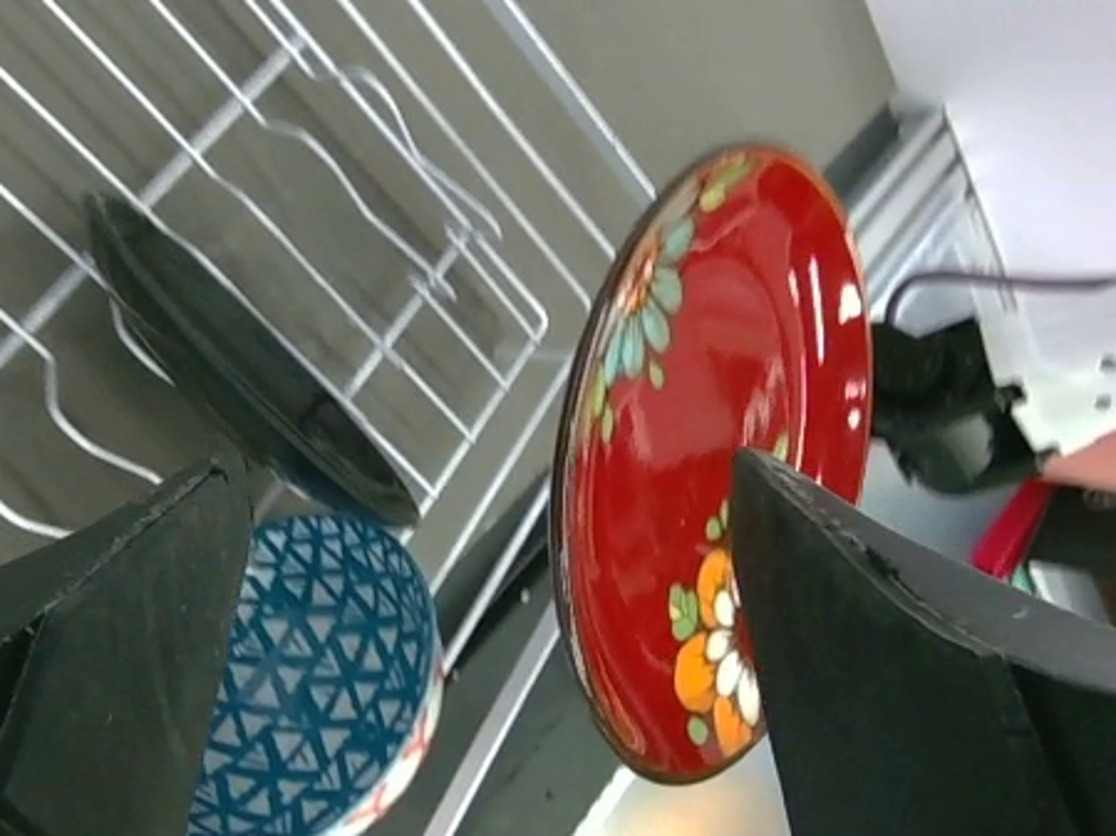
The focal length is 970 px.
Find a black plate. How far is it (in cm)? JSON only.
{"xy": [214, 348], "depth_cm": 26.8}
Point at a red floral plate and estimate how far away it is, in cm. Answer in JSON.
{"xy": [722, 346], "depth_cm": 25.2}
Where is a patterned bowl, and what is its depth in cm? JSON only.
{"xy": [326, 713], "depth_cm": 30.6}
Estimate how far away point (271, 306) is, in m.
0.399
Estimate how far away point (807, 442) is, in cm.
28.6
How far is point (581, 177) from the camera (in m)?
0.517
